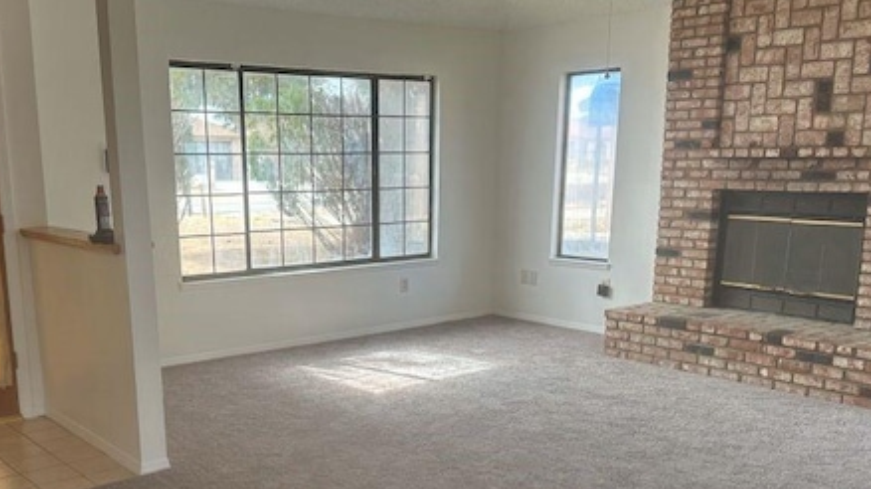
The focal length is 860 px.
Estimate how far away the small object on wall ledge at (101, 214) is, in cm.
385.7
